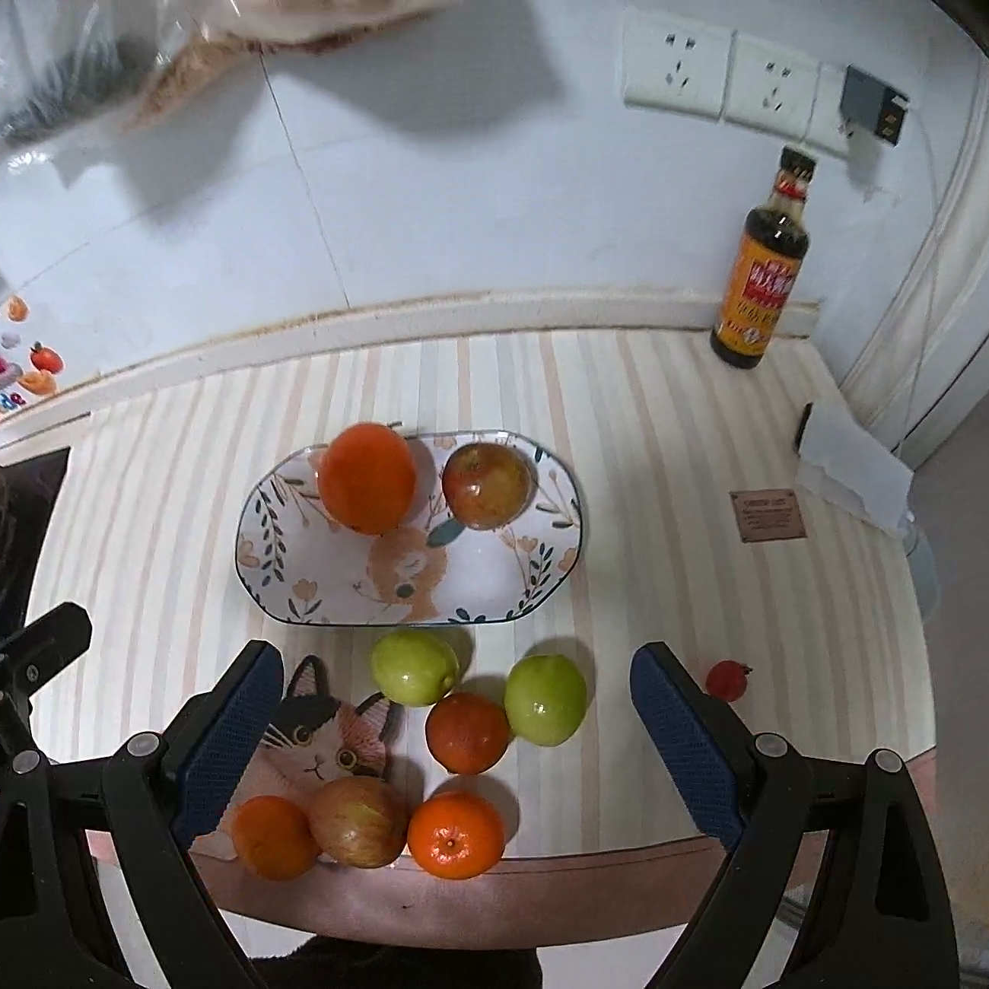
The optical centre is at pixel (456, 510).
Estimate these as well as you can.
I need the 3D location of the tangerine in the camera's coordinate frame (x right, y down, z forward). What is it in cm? (0.1, 19.6, 24.2)
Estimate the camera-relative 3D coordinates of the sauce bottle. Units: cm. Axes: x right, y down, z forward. (27.6, -22.4, 31.1)
